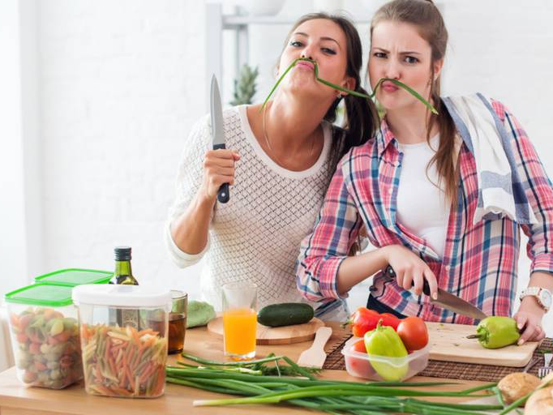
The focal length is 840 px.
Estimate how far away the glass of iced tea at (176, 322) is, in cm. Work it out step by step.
Endpoints: (178, 290), (175, 354)
Physical size: about 14.8 cm
Size in the image = sqrt((178 - 175)^2 + (354 - 290)^2) = 64 px
Distance from the camera = focal length * physical size / size in the image = 840 * 14.8 / 64 = 194.2 cm
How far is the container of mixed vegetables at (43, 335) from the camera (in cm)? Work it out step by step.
Endpoints: (36, 282), (54, 389)
Physical size: about 21.8 cm
Size in the image = sqrt((54 - 36)^2 + (389 - 282)^2) = 109 px
Distance from the camera = focal length * physical size / size in the image = 840 * 21.8 / 109 = 168.0 cm
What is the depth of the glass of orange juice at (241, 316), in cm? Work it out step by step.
Endpoints: (239, 282), (239, 359)
Physical size: about 17.3 cm
Size in the image = 359 - 282 = 77 px
Distance from the camera = focal length * physical size / size in the image = 840 * 17.3 / 77 = 188.7 cm
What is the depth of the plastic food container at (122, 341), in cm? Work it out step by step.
Endpoints: (122, 284), (122, 397)
Physical size: about 21.9 cm
Size in the image = 397 - 284 = 113 px
Distance from the camera = focal length * physical size / size in the image = 840 * 21.9 / 113 = 162.8 cm
